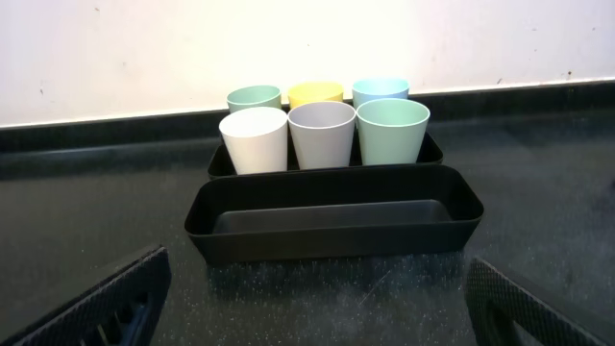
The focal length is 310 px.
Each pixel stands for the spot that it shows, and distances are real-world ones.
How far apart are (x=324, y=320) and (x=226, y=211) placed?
0.161m

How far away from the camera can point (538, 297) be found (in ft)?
0.226

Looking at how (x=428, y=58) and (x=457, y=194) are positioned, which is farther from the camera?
(x=428, y=58)

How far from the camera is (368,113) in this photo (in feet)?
1.158

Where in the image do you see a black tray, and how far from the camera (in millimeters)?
[217,161], 367 millimeters

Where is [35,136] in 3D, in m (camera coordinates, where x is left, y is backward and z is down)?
(0.425, -0.494, -0.059)

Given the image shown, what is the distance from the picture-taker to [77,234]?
0.342 m

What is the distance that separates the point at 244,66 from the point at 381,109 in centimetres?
21.4

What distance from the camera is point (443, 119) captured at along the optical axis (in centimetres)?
47.8

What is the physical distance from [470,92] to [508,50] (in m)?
0.074

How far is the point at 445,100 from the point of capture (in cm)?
46.1

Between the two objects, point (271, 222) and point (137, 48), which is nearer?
point (271, 222)

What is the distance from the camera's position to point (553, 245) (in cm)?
27.4

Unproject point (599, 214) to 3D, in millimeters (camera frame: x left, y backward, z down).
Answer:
(-291, -301, 40)

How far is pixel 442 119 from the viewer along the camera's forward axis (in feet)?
1.568

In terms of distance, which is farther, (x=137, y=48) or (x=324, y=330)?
(x=137, y=48)

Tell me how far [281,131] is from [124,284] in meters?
0.262

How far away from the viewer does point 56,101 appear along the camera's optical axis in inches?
18.72
